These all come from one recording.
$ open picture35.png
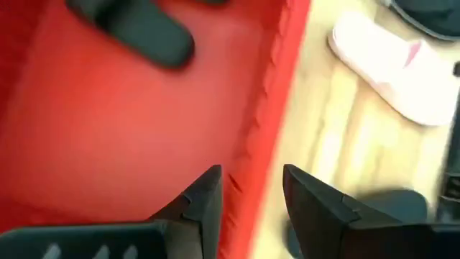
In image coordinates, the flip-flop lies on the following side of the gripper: right.
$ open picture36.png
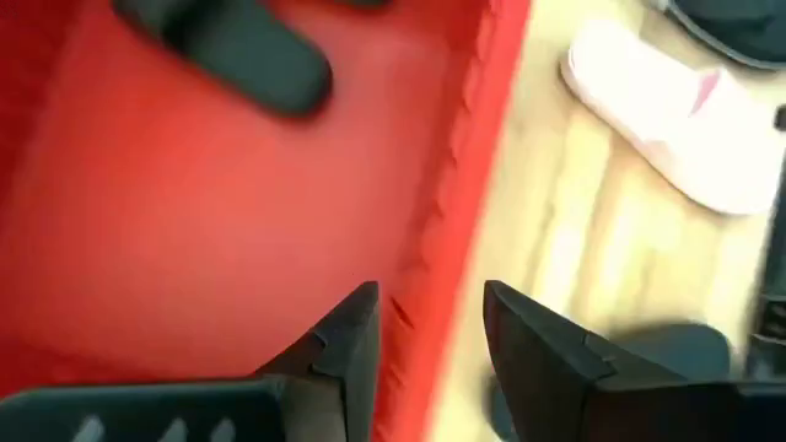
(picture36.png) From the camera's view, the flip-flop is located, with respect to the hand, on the right.
